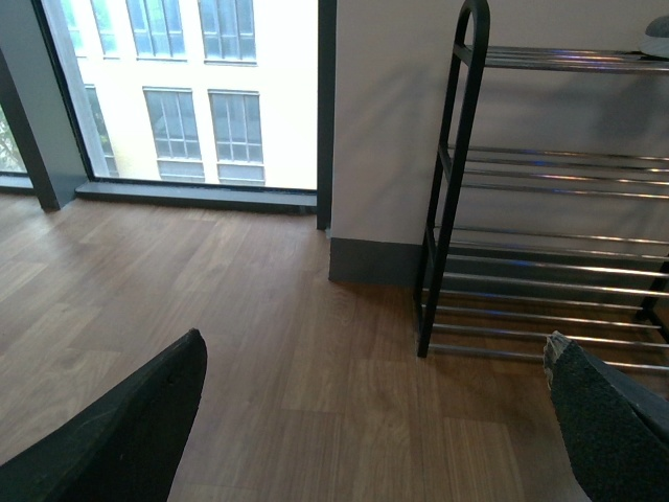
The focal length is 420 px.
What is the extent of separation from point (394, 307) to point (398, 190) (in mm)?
248

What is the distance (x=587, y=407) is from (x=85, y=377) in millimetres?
847

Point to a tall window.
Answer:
(186, 96)

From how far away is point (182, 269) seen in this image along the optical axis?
3.369 feet

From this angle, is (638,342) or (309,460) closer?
(309,460)

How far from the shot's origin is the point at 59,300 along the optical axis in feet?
3.041

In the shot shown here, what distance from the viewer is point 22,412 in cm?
67.8

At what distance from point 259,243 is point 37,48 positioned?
928mm

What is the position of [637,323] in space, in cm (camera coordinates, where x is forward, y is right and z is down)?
(85.2, 62.7, 14.2)

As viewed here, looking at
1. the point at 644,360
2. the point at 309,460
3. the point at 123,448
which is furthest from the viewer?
the point at 644,360

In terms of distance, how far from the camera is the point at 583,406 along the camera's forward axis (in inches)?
3.27

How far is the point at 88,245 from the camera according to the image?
1.132 meters

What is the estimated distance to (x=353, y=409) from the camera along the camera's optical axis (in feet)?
2.250

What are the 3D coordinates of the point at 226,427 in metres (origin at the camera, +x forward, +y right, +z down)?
(0.659, -0.170, 0.274)

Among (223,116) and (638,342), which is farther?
(223,116)

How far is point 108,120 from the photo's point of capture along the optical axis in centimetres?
145.4

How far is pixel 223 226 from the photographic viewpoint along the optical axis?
1223mm

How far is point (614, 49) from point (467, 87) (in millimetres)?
296
